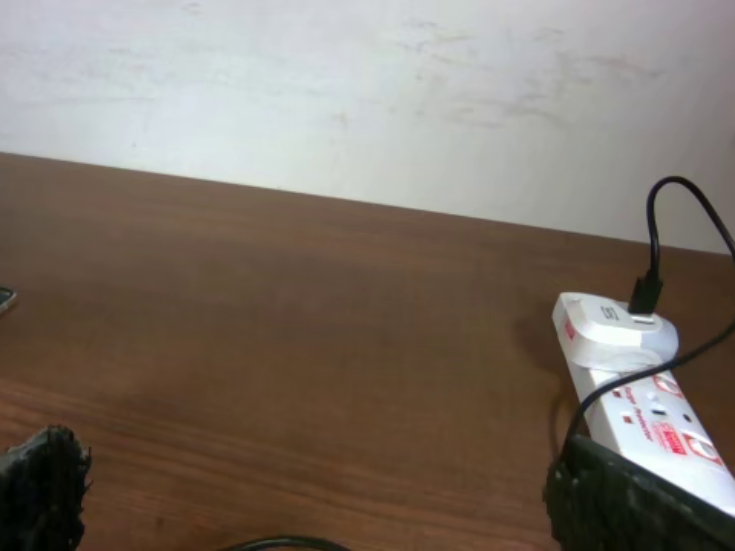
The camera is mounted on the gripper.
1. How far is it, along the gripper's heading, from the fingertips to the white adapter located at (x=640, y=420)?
Measured along the approach axis, the fingertips are short of the white adapter located at (x=640, y=420) by 16.8 cm.
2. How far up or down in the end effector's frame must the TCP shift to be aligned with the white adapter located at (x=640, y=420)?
For the arm to point straight at the white adapter located at (x=640, y=420), its up/down shift in the gripper's own frame is 13.7 cm down.
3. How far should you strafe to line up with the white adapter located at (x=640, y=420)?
The TCP must translate sideways to align with the white adapter located at (x=640, y=420), by 19.5 cm to the right.
